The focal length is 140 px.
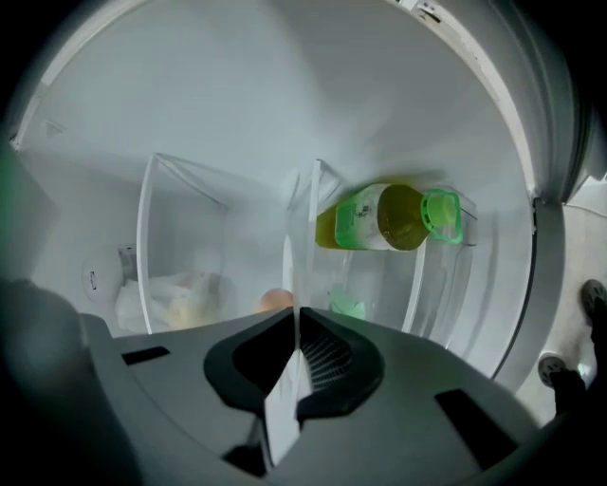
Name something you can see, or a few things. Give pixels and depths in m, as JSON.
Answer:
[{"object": "pale bag", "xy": [175, 299], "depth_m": 0.227}, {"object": "green-capped juice bottle", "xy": [384, 217], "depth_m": 0.147}]

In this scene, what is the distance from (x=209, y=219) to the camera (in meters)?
0.378

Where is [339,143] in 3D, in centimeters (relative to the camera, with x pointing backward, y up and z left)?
(-11.4, 8.9, -3.3)

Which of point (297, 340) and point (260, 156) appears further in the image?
point (260, 156)

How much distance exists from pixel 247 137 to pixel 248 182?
0.118m

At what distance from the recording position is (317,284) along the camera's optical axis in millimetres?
425

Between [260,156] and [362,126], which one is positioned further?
[260,156]

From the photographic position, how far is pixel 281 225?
416 mm

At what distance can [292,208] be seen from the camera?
394mm

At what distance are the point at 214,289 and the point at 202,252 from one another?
4.58 inches

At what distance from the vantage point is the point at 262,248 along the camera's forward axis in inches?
16.15

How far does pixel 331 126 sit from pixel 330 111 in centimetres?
1.6

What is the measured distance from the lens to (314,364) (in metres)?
0.078

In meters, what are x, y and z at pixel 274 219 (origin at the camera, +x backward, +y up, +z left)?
(-0.412, 0.063, 0.084)

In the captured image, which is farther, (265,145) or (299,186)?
(299,186)

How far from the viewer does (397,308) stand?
0.391 meters

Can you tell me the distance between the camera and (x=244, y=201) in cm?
34.7

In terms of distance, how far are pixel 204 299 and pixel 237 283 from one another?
0.372ft
